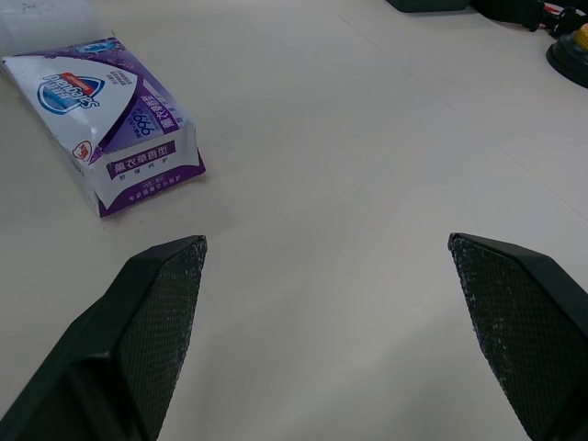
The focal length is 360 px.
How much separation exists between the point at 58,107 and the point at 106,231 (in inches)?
2.47

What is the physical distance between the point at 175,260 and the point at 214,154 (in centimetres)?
14.1

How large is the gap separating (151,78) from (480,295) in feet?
0.617

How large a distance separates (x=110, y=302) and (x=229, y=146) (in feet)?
0.537

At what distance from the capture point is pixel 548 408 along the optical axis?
6.4 centimetres

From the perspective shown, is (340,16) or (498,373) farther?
(340,16)

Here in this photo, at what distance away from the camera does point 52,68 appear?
185mm

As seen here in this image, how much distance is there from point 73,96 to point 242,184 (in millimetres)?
91

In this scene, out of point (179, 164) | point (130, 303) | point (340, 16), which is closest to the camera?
point (130, 303)

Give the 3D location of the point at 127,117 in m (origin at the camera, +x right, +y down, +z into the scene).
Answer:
(-0.081, -0.049, 0.169)

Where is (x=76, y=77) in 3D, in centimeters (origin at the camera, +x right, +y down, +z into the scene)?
(-11.4, -7.3, 18.2)

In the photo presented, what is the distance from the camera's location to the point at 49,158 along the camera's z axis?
189mm

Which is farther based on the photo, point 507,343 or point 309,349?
point 309,349

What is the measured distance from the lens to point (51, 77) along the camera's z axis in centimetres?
18.0

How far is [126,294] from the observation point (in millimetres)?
64

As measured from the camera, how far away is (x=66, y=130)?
6.27 inches

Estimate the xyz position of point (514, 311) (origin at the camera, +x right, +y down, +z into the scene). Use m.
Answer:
(0.044, 0.019, 0.073)

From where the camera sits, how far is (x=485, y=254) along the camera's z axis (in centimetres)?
8.5

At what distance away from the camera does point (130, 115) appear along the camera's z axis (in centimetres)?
17.0

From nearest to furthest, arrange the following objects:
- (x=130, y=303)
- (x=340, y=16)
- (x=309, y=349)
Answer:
(x=130, y=303)
(x=309, y=349)
(x=340, y=16)

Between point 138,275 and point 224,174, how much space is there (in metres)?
0.138

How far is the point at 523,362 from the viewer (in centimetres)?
7.0
